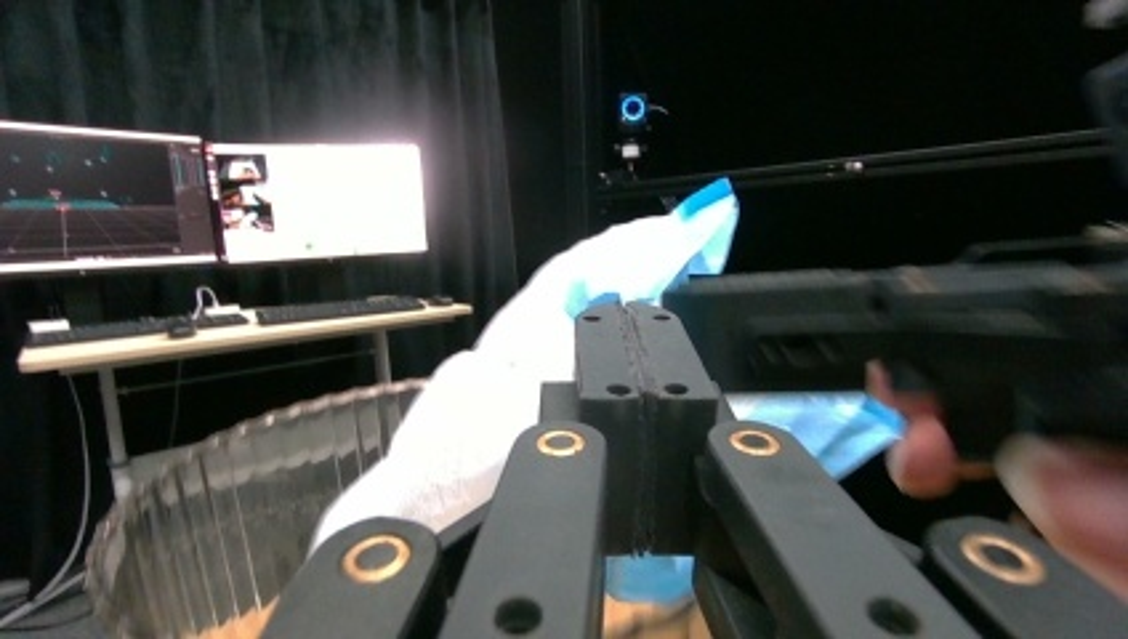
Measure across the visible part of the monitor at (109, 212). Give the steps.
True size ≈ 34.4 cm
Edge pixels: (109, 129), (109, 267)
Apparent size = 267 − 129 = 138 px
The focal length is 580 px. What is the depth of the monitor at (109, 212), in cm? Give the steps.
Distance from the camera = focal length × true size / apparent size = 580 × 34.4 / 138 = 144.6 cm
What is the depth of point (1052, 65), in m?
0.83
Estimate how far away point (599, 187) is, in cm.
150.7
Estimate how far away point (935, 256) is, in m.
0.97
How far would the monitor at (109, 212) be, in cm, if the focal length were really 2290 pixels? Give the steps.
Distance from the camera = focal length × true size / apparent size = 2290 × 34.4 / 138 = 570.8 cm
